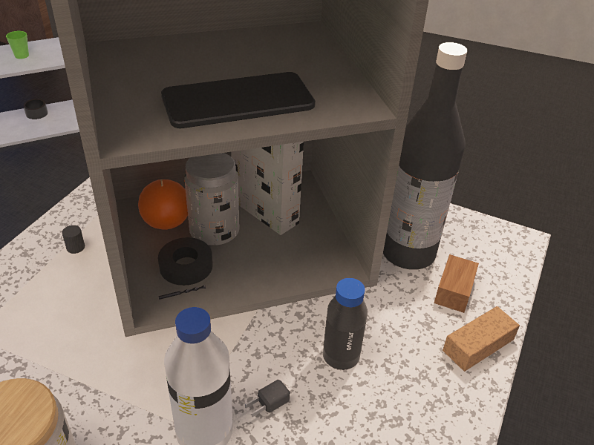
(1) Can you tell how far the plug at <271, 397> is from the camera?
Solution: 672 millimetres
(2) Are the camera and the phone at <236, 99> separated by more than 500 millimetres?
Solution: Yes
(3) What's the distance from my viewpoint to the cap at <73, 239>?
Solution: 830 millimetres
